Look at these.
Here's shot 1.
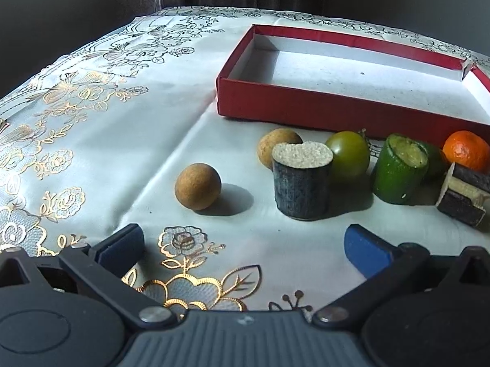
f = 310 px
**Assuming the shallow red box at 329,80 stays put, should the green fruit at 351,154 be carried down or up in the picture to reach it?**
up

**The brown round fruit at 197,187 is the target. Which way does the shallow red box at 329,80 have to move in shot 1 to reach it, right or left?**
left

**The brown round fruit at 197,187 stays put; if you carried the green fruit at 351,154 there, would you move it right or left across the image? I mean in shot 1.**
left

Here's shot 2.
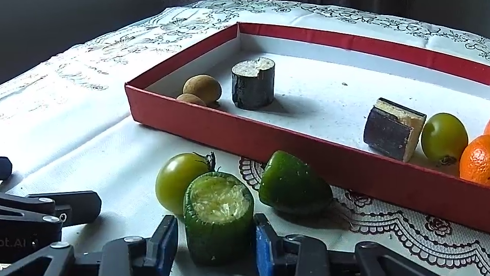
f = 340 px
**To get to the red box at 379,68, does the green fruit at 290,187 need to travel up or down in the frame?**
up

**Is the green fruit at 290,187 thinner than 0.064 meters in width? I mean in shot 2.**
yes

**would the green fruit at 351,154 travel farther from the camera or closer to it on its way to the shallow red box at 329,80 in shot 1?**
farther

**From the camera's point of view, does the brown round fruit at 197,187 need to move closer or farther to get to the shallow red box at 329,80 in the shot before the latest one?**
farther

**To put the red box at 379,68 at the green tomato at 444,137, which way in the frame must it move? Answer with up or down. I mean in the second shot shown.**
down

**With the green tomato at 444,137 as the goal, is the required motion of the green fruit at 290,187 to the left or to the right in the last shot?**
right

